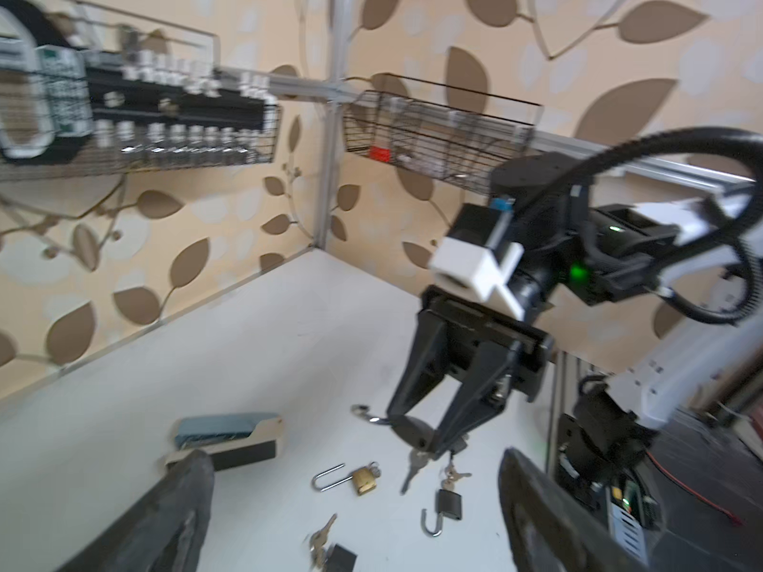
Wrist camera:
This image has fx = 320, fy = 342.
> Which way could the black padlock near column 449, row 499 slide in the image and risk hitting the key near column 318, row 539, right or left?
left
> Coming at the black padlock near column 449, row 499 from the side opposite the key near column 318, row 539: is that the right or left in the camera image?
right
